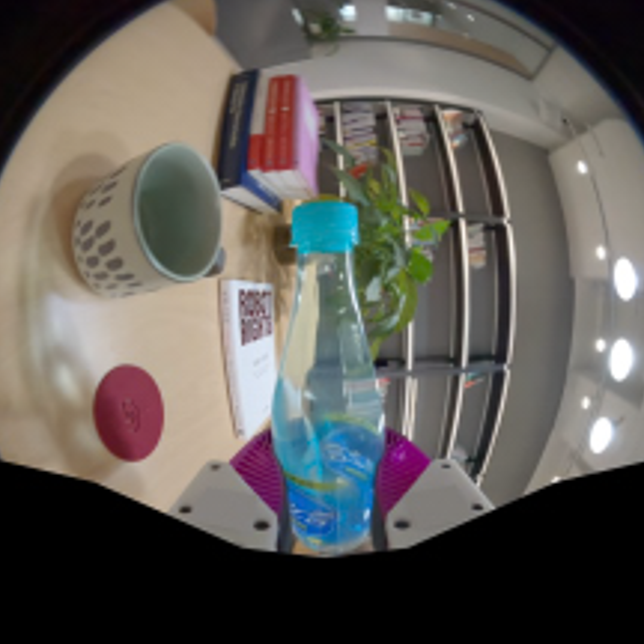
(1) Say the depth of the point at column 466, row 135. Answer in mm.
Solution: 1479 mm
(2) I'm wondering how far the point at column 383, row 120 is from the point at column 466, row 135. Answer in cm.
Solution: 74.7 cm
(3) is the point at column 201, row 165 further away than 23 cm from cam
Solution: no
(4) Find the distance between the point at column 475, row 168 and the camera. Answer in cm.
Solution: 167.3 cm
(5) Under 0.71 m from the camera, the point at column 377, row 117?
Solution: no
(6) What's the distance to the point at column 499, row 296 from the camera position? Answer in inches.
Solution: 69.8 in
